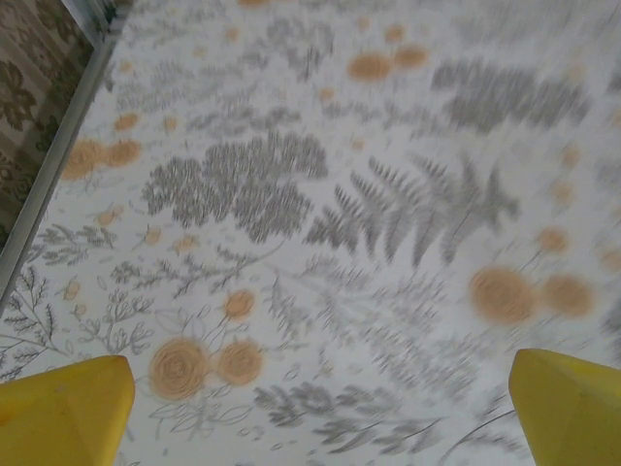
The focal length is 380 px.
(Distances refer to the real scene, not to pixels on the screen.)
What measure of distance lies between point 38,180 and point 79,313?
0.504ft

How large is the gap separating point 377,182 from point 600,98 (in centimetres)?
20.4

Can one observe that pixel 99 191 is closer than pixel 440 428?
No

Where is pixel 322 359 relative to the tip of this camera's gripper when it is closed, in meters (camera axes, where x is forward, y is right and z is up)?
(0.145, 0.004, -0.045)

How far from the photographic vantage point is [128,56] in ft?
1.325

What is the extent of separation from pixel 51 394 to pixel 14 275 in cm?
28.5

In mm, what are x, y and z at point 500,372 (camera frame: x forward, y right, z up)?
(225, 112, -83)

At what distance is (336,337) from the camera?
24.5cm

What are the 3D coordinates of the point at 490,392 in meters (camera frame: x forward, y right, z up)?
(0.221, 0.104, -0.094)

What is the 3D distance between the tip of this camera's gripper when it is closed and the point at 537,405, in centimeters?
4.9

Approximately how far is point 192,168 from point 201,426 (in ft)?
0.657

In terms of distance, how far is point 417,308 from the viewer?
0.248 meters

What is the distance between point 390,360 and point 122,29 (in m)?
0.470

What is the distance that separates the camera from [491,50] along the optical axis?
35.3 cm

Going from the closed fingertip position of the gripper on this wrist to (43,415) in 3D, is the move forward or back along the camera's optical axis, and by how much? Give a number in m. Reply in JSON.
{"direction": "back", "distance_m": 0.027}

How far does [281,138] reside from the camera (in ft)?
1.077

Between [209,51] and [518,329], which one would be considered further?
[209,51]

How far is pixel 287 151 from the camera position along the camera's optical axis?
1.052ft

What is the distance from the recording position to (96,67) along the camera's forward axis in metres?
0.419

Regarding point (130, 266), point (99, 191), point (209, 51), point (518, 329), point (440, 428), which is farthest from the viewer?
point (209, 51)

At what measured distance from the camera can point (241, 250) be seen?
11.06 inches

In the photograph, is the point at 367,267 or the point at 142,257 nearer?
the point at 367,267

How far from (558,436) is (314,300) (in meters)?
0.188

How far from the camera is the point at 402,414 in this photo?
22.0 cm

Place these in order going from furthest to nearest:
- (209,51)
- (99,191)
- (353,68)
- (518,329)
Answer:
(209,51) > (353,68) > (99,191) > (518,329)

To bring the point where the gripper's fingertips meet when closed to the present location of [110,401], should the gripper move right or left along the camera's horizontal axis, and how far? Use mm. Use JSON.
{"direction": "left", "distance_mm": 49}

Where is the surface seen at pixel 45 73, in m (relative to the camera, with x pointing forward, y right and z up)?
(0.417, -0.299, 0.179)
